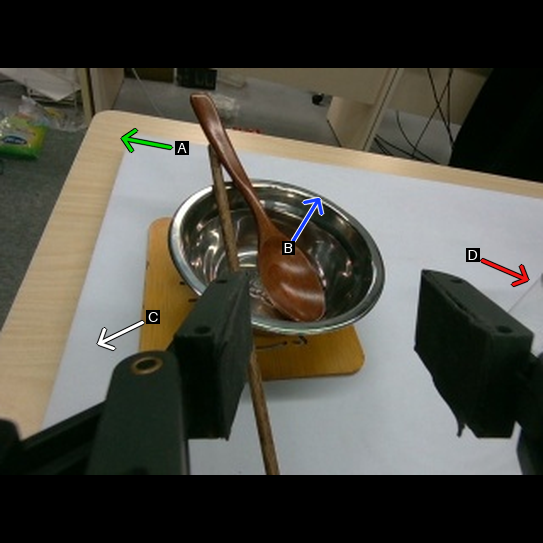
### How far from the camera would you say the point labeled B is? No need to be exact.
28 centimetres.

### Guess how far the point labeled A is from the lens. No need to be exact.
41 centimetres.

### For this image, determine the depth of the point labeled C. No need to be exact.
22 centimetres.

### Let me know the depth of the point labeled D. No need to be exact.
35 centimetres.

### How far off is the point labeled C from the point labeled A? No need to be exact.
27 centimetres.

